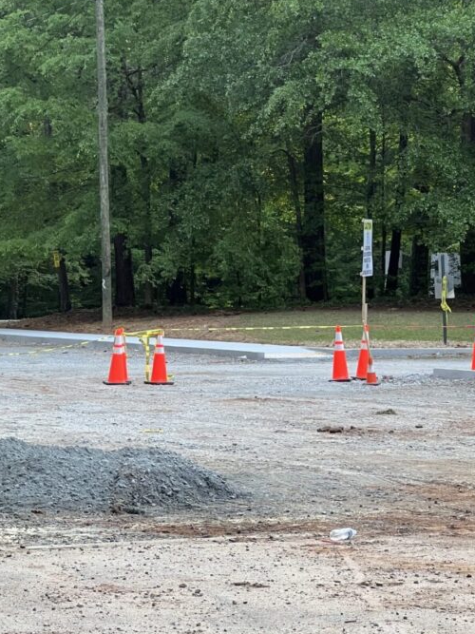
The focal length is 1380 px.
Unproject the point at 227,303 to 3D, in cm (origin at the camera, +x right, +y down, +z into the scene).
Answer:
(-36, -48, 4985)

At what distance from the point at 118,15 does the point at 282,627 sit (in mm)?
35862

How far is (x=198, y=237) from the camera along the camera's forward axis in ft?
136

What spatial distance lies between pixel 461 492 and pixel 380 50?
1012 inches

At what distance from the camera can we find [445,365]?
2306 cm

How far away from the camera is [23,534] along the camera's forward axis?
8561mm

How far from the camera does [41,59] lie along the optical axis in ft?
128

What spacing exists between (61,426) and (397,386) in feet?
21.5

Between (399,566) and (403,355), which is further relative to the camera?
(403,355)

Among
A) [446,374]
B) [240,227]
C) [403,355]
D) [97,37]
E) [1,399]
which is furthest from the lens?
[240,227]

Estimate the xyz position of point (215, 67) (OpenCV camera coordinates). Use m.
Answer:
(-0.60, -6.68, 37.00)

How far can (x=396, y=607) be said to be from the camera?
21.6 ft

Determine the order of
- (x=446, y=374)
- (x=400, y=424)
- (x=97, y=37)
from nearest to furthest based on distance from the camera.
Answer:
(x=400, y=424), (x=446, y=374), (x=97, y=37)

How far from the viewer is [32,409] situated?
15949 millimetres

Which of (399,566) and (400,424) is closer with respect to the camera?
(399,566)

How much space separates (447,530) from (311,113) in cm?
3012

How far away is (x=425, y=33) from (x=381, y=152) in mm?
10859

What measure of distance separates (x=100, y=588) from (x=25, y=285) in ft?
184

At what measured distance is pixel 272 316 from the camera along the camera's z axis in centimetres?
3818

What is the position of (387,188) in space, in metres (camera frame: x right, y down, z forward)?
(4.43, -3.80, 41.12)

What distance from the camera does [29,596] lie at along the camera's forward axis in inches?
268

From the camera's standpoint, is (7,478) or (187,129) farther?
(187,129)

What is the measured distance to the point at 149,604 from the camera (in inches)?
263
